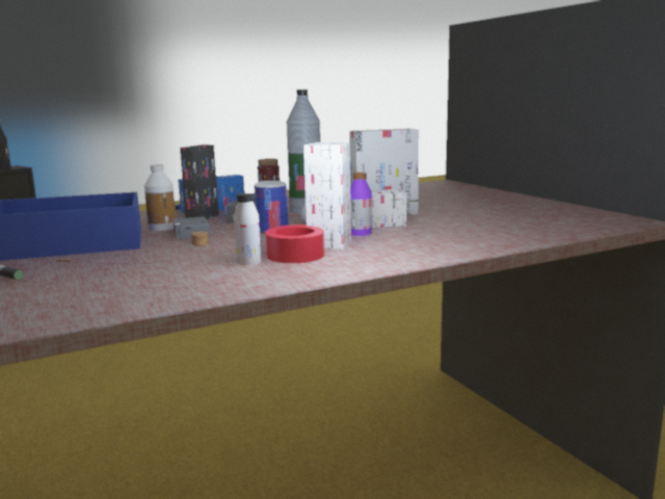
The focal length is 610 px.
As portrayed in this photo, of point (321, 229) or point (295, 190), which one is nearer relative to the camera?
point (321, 229)

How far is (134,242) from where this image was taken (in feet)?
4.091

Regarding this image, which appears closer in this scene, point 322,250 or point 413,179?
point 322,250

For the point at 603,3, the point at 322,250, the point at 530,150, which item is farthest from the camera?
the point at 530,150

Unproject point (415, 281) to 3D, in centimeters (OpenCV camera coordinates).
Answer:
(14.4, 5.5, 106.6)

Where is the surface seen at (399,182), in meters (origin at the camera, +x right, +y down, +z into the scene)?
(0.165, -0.165, 1.505)

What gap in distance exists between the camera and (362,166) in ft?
4.830

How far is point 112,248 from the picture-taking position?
1.238 meters

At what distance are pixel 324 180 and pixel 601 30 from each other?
827 mm

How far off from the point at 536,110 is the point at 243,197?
98.7 centimetres

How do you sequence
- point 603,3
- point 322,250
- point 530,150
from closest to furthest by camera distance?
point 322,250
point 603,3
point 530,150

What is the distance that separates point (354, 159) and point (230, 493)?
3.058ft

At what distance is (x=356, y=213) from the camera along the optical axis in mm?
1311

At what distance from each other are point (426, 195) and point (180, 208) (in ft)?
2.309

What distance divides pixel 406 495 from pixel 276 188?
2.871 ft

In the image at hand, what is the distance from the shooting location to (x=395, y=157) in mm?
1487

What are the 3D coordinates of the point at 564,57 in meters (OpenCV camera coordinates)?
(0.603, -0.498, 1.584)

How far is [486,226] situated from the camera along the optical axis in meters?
1.389

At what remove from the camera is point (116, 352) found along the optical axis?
2.506 meters

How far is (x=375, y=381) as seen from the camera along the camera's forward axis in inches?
87.27

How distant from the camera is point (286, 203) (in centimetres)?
135.9

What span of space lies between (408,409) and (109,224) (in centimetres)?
120.6

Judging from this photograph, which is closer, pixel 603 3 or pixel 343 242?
pixel 343 242
